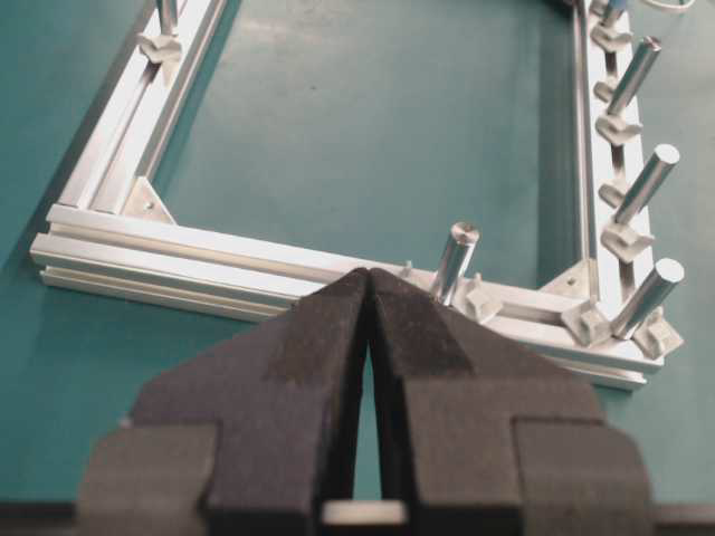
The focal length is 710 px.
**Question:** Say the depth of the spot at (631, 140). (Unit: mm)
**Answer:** 409 mm.

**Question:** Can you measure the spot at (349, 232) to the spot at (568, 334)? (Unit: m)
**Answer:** 0.126 m.

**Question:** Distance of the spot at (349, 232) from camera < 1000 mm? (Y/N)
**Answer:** Y.

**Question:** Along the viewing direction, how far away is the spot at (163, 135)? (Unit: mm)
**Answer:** 402 mm.

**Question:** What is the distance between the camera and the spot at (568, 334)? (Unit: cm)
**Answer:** 33.9 cm.

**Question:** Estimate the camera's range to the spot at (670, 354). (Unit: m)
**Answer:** 0.366 m.

